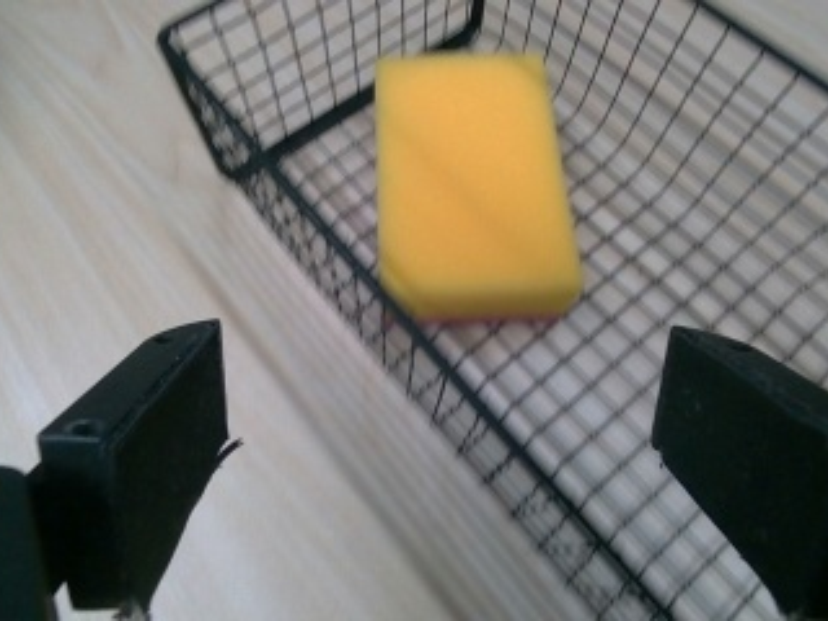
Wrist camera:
Operator: To pick up the yellow sponge, how wide is it across (metres)?
Robot: 0.07 m.
Operator: From where this photo was taken, how far away is the yellow sponge (metres)?
Robot: 0.20 m.
